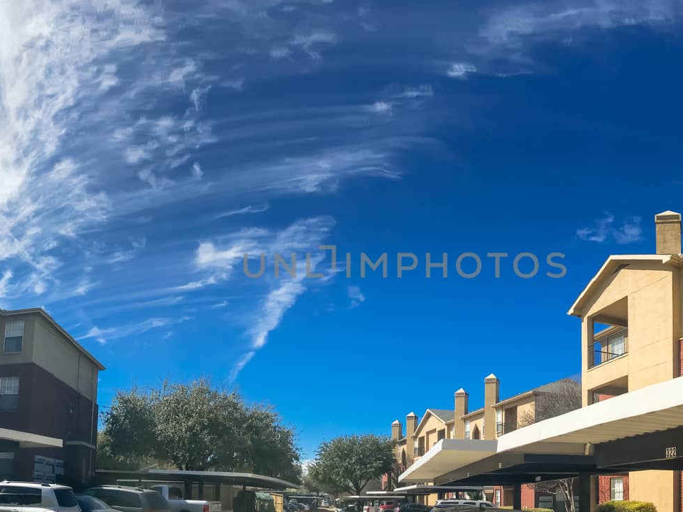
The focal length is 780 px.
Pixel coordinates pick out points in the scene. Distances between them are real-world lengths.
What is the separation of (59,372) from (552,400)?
97.1ft

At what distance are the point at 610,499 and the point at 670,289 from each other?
12.2 m

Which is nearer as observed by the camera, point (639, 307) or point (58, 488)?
point (58, 488)

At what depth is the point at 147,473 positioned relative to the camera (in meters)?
36.2

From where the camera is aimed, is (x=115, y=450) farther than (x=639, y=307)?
Yes

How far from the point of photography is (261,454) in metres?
47.9

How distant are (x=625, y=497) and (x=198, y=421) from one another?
2376 cm

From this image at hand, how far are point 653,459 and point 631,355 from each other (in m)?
14.0

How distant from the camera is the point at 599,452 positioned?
1455 centimetres

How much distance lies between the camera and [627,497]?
27.8m

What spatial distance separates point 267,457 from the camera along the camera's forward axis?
1907 inches

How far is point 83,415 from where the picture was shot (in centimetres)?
4594

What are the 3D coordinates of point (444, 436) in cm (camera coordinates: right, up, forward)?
(952, -1663, 7136)

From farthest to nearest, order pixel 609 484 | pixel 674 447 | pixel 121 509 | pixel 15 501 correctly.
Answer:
1. pixel 609 484
2. pixel 121 509
3. pixel 15 501
4. pixel 674 447

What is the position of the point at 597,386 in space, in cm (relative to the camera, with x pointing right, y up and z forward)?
(945, -480, 2819)

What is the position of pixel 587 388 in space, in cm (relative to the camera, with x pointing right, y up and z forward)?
(930, -503, 2895)

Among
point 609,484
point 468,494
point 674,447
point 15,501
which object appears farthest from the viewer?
point 468,494

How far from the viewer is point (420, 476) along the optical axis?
31.1 metres

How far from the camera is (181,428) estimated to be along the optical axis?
43114 mm

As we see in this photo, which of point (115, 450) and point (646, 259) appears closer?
point (646, 259)

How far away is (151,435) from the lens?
147 ft

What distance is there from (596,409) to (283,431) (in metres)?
42.7

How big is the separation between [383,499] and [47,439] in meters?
41.4
